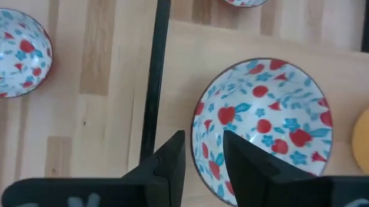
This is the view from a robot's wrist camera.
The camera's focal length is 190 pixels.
Operator: From the camera, how far is the floral mini bowl at 262,120?
Robot: Approx. 0.190 m.
Operator: How far is point 293,100 from me, looking through this camera?
Robot: Approx. 0.175 m.
Operator: In this photo, does point 307,94 lie less than 0.1 m from the point the shot was taken from?
Robot: No.
Operator: Determine whether point 16,45 or point 331,33 is closer to the camera.
Robot: Point 16,45.
Operator: Can you tell if point 245,176 is closer to the camera than point 347,62?
Robot: Yes.
Operator: How far does point 243,157 lie from the point of view of this shot?
Robot: Approx. 0.076 m.
Operator: How much is the distance from point 243,157 to the floral mini bowl at 262,120?
Robot: Approx. 0.127 m.
